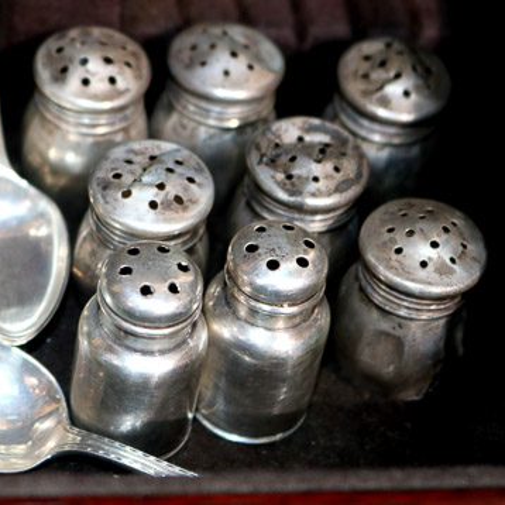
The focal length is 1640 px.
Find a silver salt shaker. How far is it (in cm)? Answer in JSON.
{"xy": [265, 335], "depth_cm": 33.8}
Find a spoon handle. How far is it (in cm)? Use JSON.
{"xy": [120, 453], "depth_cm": 33.8}
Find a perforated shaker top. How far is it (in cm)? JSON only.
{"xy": [422, 248], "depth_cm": 34.5}
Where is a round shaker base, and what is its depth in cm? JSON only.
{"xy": [244, 437], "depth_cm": 35.7}
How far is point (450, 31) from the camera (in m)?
0.41
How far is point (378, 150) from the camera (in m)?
0.38
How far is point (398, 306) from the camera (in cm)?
34.9
